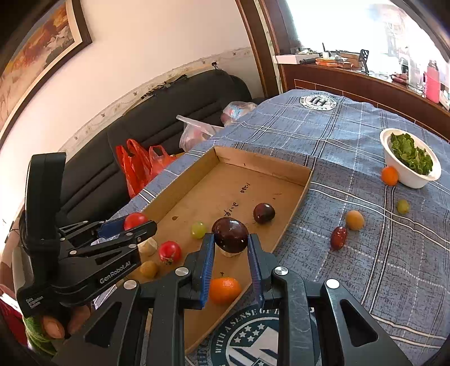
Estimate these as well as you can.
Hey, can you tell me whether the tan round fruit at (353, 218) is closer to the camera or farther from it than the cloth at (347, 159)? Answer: Closer.
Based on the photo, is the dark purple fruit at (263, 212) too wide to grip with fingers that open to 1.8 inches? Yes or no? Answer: No.
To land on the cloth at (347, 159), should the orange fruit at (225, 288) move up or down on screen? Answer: Up.
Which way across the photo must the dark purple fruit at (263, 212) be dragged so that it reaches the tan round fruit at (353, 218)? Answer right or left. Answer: Right.
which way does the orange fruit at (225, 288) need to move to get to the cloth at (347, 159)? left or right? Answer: Right.
